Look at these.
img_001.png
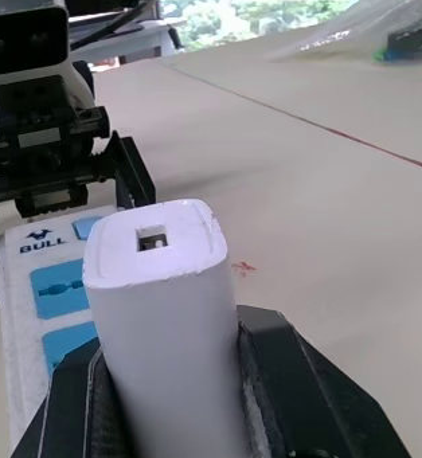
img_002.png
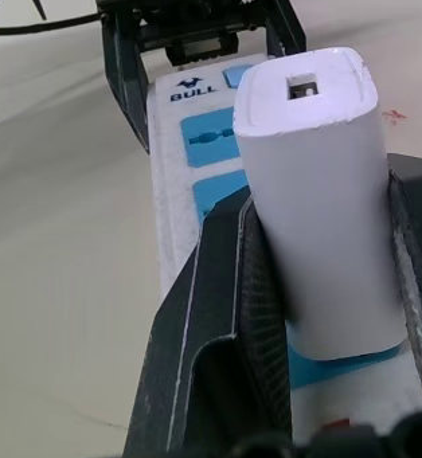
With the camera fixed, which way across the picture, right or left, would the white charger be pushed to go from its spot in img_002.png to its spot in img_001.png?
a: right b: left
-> b: left
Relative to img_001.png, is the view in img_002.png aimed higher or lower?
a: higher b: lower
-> b: lower
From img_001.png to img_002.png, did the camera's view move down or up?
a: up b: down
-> b: down
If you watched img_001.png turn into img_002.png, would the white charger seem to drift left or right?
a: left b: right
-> b: right
